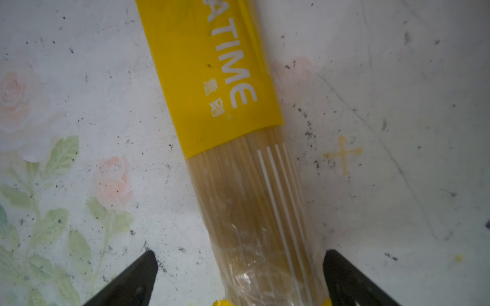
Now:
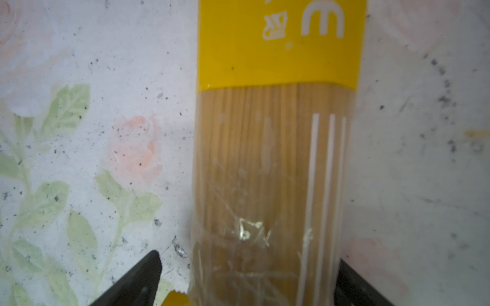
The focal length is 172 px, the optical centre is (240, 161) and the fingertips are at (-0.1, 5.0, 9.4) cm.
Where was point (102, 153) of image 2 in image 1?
[90, 185]
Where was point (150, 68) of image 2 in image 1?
[119, 123]
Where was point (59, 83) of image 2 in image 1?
[56, 136]
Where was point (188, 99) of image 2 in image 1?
[147, 143]
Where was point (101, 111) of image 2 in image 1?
[88, 154]
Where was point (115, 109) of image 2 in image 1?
[97, 152]
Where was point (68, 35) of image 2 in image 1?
[61, 102]
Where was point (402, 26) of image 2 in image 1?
[278, 87]
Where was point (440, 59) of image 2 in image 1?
[303, 107]
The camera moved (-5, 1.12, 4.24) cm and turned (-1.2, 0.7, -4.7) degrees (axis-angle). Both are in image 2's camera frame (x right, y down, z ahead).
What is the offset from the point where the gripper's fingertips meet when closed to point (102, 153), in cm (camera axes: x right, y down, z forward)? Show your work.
In image 1: (90, 185)
Lens distortion: small
Corrected for the turn = (90, 185) rotated by (1.2, -0.7, 4.7) degrees = (85, 169)
Parallax in x = 85 − 102 = -17 px
Pixels from centre = 85 − 240 = -155 px
Depth = (focal length × move right − pixels from centre × move ahead) ÷ parallax = (172 × (-5) − (-155) × 4.24) ÷ (-17) = (-860 − (-657.2)) ÷ (-17) = -202.8 ÷ (-17) = 11.9 cm
Right of the camera = (x − centre x) × depth ÷ focal length = (102 − 240) × 11.9 ÷ 172 = -9.5 cm
Down from the camera = (y − centre y) × depth ÷ focal length = (153 − 161) × 11.9 ÷ 172 = -0.6 cm
Offset = (right, down, depth) − fingertips = (-9.5, -0.6, 11.9) − (-0.1, 5.0, 9.4) = (-9.4, -5.6, 2.5) cm
Between the fingers? no
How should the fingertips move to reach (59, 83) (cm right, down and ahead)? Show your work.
In image 1: (56, 136)
Lens distortion: small, but non-square pixels can throw off triangulation
Depth ≈ 12.5 cm
Right of the camera ≈ -13.2 cm
Down from the camera ≈ -5.4 cm
Offset = (right, down, depth) − fingertips = (-13.2, -5.4, 12.5) − (-0.1, 5.0, 9.4) = (-13.1, -10.4, 3.1) cm
Between the fingers? no
